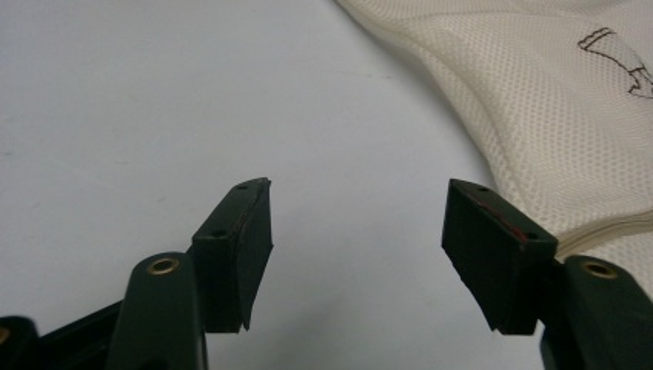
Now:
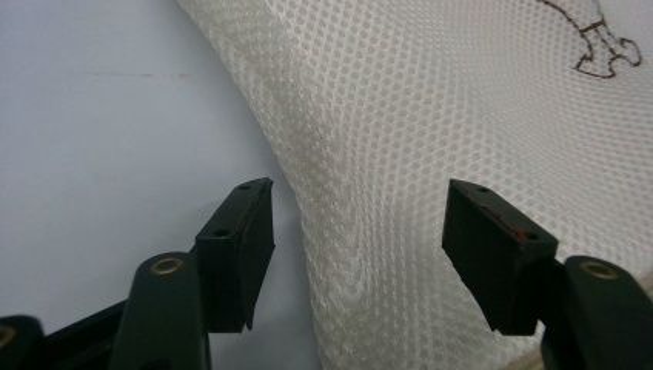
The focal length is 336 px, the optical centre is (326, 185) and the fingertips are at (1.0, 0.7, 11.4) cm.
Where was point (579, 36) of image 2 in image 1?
[628, 74]
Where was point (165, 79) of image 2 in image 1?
[380, 80]
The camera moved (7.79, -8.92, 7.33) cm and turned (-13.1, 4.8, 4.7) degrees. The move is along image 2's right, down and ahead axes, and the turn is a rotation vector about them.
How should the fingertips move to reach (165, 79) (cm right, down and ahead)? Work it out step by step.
Same point in image 1: (380, 80)
Lens distortion: small
With the camera's turn undone = (380, 80) rotated by (13.1, -4.8, -4.7) degrees = (343, -14)
Disparity in x = 343 - 165 = 178 px
Pixels from centre = 343 - 326 = 17 px
Depth = (focal length · move right - pixels from centre · move ahead) / disparity = (336 · 7.79 - 17 · 7.33) / 178 = (2617.44 - 124.61) / 178 = 2492.83 / 178 = 14.0 cm
Right of the camera = (x - centre x) · depth / focal length = (165 - 326) · 14.0 / 336 = -6.7 cm
Down from the camera = (y - centre y) · depth / focal length = (79 - 185) · 14.0 / 336 = -4.4 cm
From the fingertips = (right, down, depth) - fingertips = (-6.7, -4.4, 14.0) - (1.0, 0.7, 11.4) = (-7.7, -5.1, 2.6) cm
Between the fingers? no
